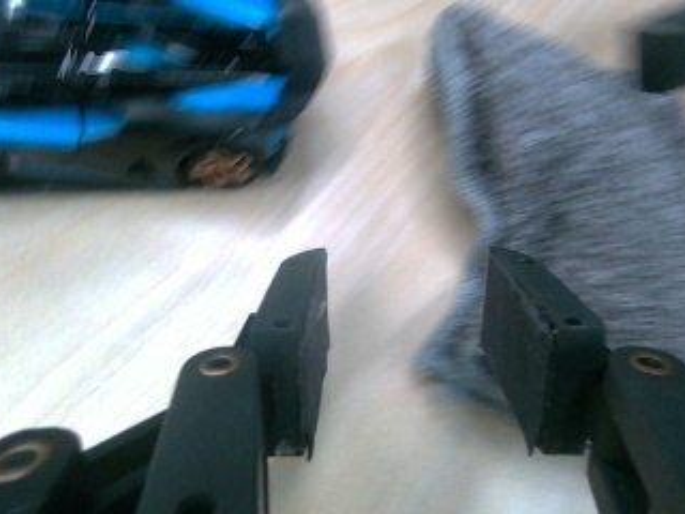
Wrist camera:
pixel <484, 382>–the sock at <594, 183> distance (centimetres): 7.1
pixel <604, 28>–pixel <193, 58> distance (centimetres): 19.7
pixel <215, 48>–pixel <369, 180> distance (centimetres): 6.1
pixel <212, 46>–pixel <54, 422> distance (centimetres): 10.5
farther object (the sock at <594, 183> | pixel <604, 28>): pixel <604, 28>
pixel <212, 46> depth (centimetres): 13.1
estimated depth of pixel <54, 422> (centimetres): 11.3
